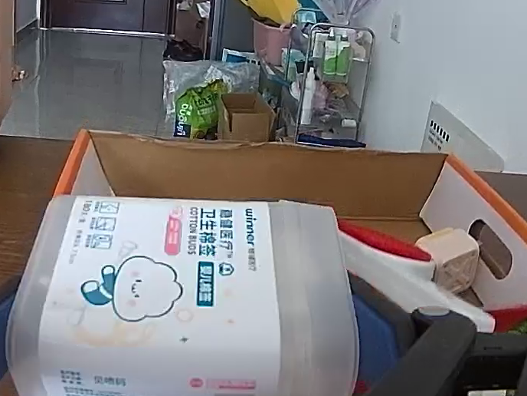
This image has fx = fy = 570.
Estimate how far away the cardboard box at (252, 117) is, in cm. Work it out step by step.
Physical size ≈ 22.2 cm
Opposite edges: (219, 115), (274, 119)
Apparent size = √((274 − 219)² + (119 − 115)²) = 55 px
Distance from the camera = focal length × physical size ÷ apparent size = 570 × 22.2 ÷ 55 = 230.1 cm
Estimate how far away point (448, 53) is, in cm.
143.9
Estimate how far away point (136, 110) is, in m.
3.061
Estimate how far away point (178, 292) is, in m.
0.125
